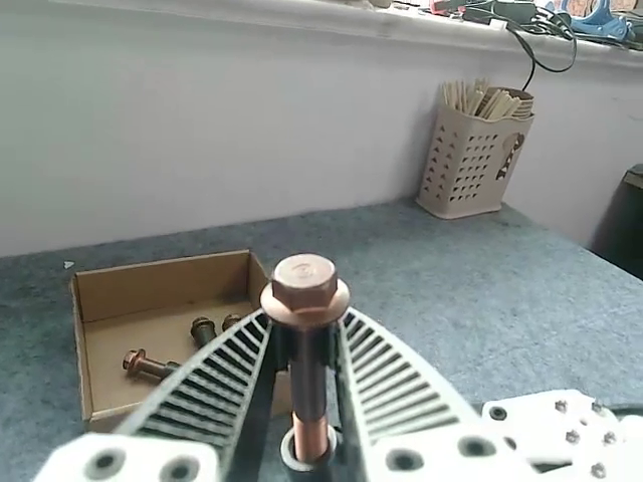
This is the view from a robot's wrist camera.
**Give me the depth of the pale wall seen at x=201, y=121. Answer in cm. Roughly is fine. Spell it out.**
forty-nine centimetres

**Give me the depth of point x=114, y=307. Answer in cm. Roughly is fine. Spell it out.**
thirty-nine centimetres

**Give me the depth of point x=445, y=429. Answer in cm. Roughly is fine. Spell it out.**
eight centimetres

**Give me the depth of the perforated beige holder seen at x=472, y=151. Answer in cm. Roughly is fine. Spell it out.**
sixty-four centimetres

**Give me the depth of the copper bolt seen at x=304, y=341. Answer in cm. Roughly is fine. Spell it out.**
eleven centimetres

